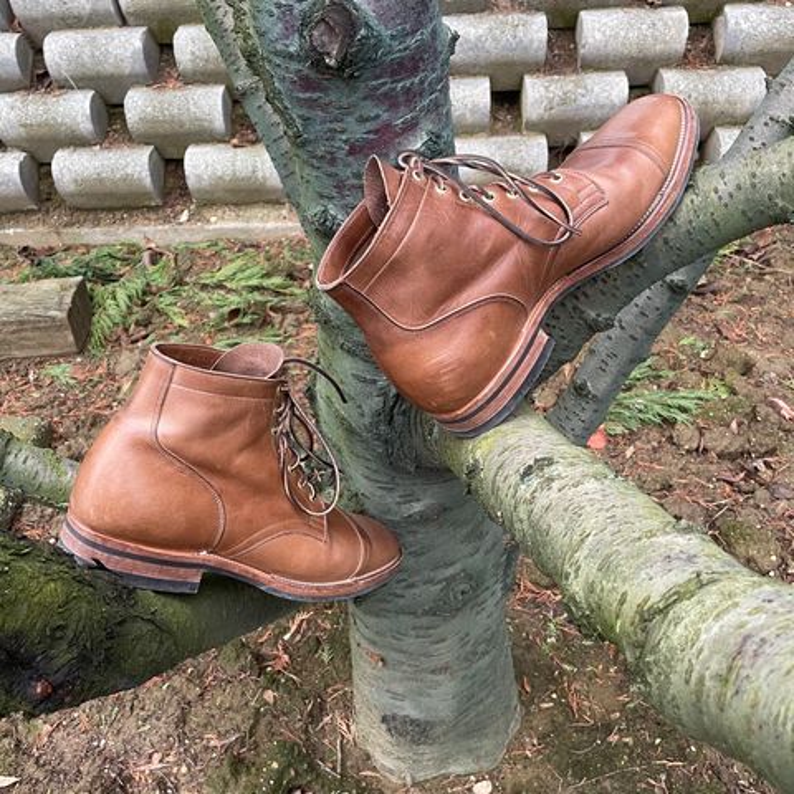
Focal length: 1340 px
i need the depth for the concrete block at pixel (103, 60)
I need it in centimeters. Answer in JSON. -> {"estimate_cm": 256.4}
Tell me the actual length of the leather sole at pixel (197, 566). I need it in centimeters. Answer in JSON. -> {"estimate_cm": 24.7}
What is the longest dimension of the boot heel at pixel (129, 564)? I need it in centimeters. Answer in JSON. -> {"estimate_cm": 11.2}
